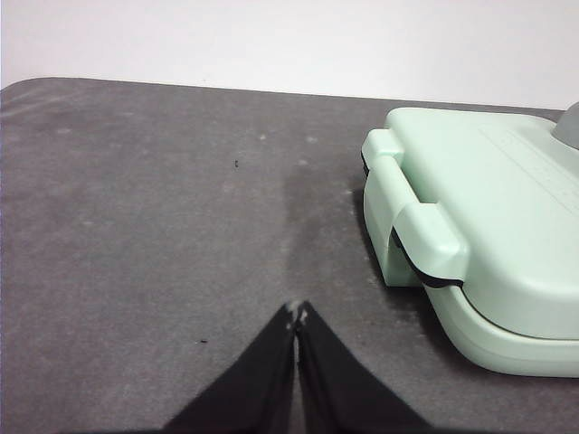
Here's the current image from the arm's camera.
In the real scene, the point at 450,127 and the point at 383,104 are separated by 35.0 cm, point to point.
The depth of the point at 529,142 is 33.4 cm.
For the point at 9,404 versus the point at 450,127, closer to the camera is the point at 9,404.
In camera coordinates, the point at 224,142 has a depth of 50.4 cm.
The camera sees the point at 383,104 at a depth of 68.0 cm.
